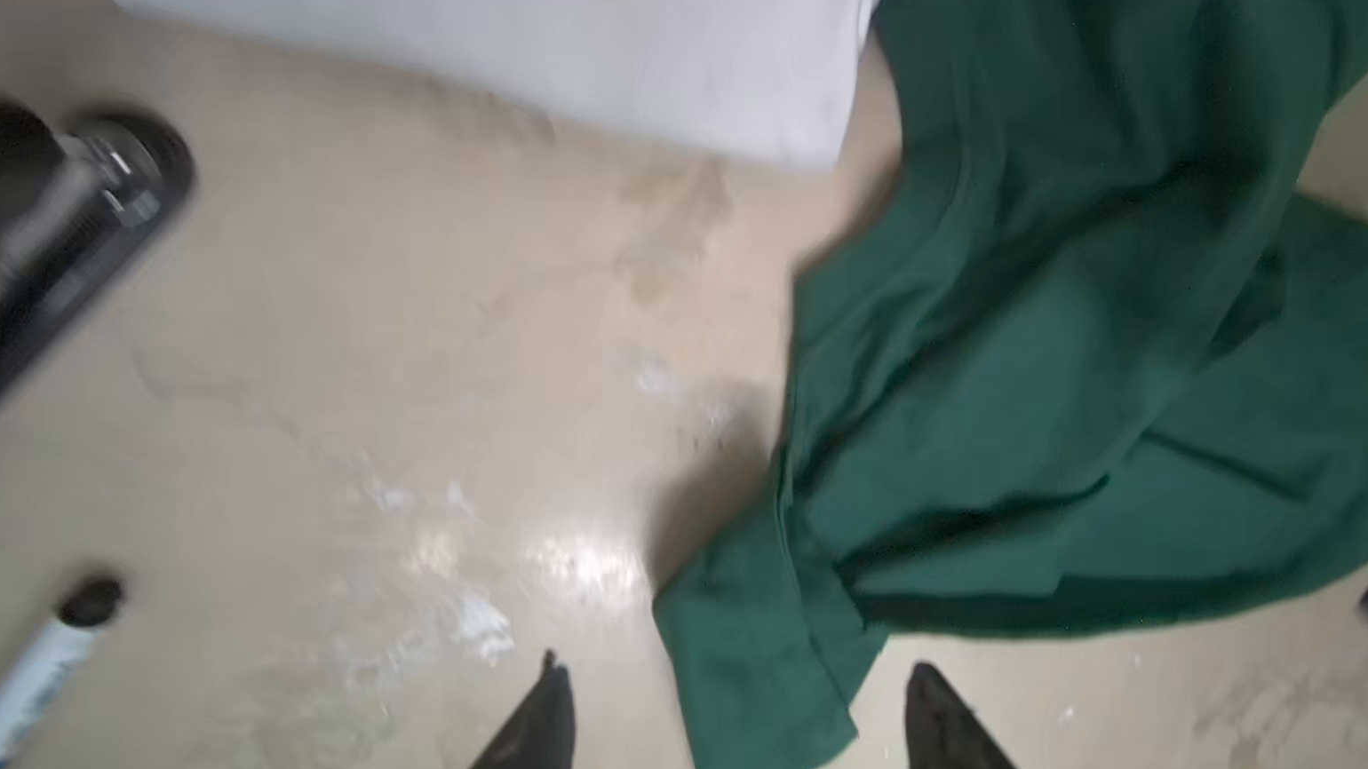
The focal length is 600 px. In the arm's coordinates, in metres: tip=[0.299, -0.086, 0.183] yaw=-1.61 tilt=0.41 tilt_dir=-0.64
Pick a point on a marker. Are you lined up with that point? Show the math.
Marker: pixel (47, 654)
Where the gripper would land: (638, 422)
Offset right in the image: about -0.206 m
Offset up in the image: about -0.063 m
Image right, in the arm's axes = (cos(yaw), sin(yaw)) = (cos(-1.61), sin(-1.61)) = (-0.039, -0.999)
Image up, in the arm's axes = (-sin(yaw), cos(yaw)) = (0.999, -0.039)
Move = offset right * image right + offset up * image up = -0.206 * (-0.039, -0.999) + (-0.063) * (0.999, -0.039) = (-0.055, 0.208) m
Target = tip + move = (0.299, -0.086) + (-0.055, 0.208) = (0.244, 0.122) m
Length of the move = sqrt((-0.055)^2 + 0.208^2) = 0.215 m
Lined up (within 0.02 m)? 0.215 >= 0.02, so no
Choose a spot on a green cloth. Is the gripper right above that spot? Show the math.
Green cloth: pixel (1095, 399)
Where the gripper would land: (638, 422)
Offset right in the image: about 0.209 m
Offset up in the image: about 0.005 m
Image right, in the arm's axes = (cos(yaw), sin(yaw)) = (cos(-1.61), sin(-1.61)) = (-0.039, -0.999)
Image up, in the arm's axes = (-sin(yaw), cos(yaw)) = (0.999, -0.039)
Move = offset right * image right + offset up * image up = 0.209 * (-0.039, -0.999) + 0.005 * (0.999, -0.039) = (-0.003, -0.209) m
Target = tip + move = (0.299, -0.086) + (-0.003, -0.209) = (0.296, -0.295) m
Length of the move = sqrt((-0.003)^2 + (-0.209)^2) = 0.209 m
Lined up (within 0.02 m)? 0.209 >= 0.02, so no
